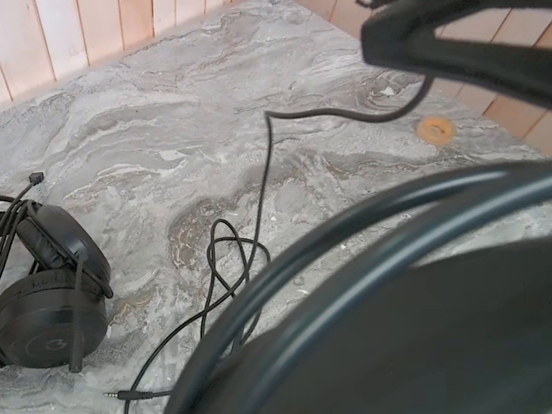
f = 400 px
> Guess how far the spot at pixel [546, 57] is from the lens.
The camera sees the spot at pixel [546, 57] at a depth of 155 mm.
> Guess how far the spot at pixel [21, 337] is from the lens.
The camera sees the spot at pixel [21, 337] at a depth of 279 mm.
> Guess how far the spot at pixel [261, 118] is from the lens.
The camera sees the spot at pixel [261, 118] at a depth of 634 mm.
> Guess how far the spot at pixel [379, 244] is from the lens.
The camera sees the spot at pixel [379, 244] at a depth of 74 mm.
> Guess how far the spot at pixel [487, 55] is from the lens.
The camera sees the spot at pixel [487, 55] at a depth of 154 mm.
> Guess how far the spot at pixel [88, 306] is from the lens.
The camera sees the spot at pixel [88, 306] at a depth of 312 mm.
